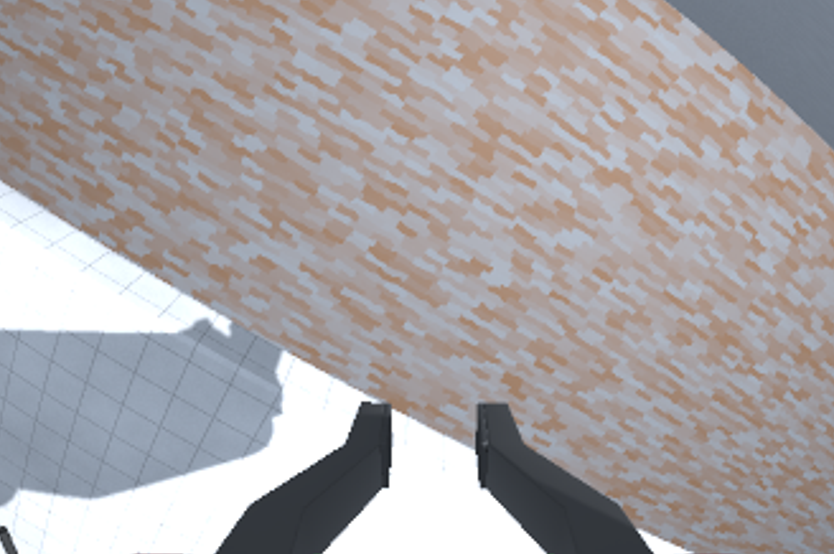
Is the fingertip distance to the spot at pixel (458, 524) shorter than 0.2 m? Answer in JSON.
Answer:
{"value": true}
